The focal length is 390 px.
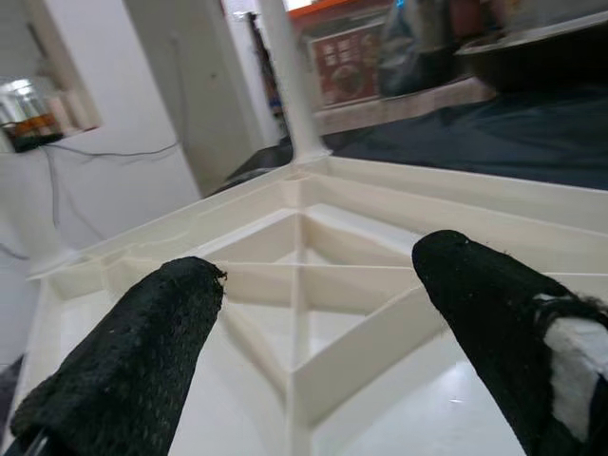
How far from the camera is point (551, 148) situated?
0.411 m

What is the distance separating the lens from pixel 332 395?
0.176 metres

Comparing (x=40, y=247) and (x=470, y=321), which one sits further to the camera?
(x=40, y=247)

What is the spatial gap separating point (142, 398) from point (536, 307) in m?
0.065

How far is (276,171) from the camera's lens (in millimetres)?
484

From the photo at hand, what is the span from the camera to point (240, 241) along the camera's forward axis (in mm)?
350

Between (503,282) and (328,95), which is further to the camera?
(328,95)

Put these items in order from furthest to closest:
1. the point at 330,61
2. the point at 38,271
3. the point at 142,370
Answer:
the point at 330,61 → the point at 38,271 → the point at 142,370

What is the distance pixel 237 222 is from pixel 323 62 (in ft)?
2.584

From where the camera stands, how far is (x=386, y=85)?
3.360 feet

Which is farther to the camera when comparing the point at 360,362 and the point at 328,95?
the point at 328,95

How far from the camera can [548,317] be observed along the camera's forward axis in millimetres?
60

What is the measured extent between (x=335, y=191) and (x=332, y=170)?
0.089 m

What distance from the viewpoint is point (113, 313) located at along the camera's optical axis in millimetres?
70

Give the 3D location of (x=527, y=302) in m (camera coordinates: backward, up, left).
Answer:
(-0.064, -0.012, -0.036)

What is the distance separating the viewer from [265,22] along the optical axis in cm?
45.2

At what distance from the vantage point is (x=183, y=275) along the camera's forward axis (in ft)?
0.280

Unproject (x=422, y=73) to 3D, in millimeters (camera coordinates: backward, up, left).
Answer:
(-1006, 402, -296)

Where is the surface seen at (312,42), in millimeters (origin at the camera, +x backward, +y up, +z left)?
(-1051, 505, -10)

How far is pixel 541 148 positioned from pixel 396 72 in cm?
66.6

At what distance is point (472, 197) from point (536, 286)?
0.865ft

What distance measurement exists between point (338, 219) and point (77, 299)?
258 millimetres

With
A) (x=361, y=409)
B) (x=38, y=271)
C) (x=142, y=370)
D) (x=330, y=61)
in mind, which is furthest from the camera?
(x=330, y=61)
